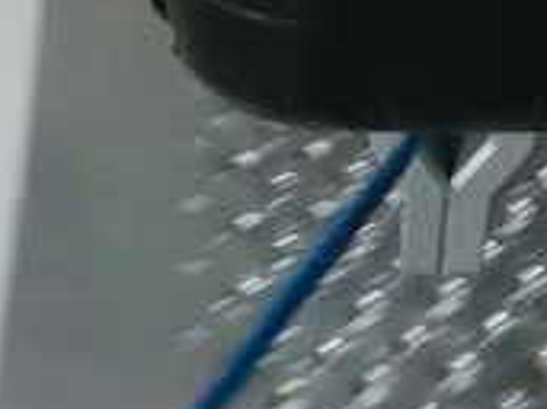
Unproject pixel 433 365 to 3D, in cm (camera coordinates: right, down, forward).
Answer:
(3.7, 3.8, 22.5)

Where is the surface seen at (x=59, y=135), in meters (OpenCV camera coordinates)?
(-0.061, -0.020, 0.287)

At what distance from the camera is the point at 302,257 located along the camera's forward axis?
9.77 inches

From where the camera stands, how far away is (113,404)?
0.774 ft

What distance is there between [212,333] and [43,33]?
12.4 centimetres

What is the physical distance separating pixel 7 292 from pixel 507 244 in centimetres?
12.9

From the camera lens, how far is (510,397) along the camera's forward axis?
217mm

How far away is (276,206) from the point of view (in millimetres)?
259

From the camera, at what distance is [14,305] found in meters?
0.258

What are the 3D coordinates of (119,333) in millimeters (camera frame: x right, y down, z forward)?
(-38, 32, 246)

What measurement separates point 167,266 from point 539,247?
95mm

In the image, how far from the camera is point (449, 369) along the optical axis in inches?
8.82

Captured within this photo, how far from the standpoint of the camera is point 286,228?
254 mm

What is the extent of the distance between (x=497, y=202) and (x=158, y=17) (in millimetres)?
125

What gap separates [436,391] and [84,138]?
12.7 centimetres

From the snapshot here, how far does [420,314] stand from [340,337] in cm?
2.0

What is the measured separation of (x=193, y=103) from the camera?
0.284 metres

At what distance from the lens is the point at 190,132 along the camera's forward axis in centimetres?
27.8
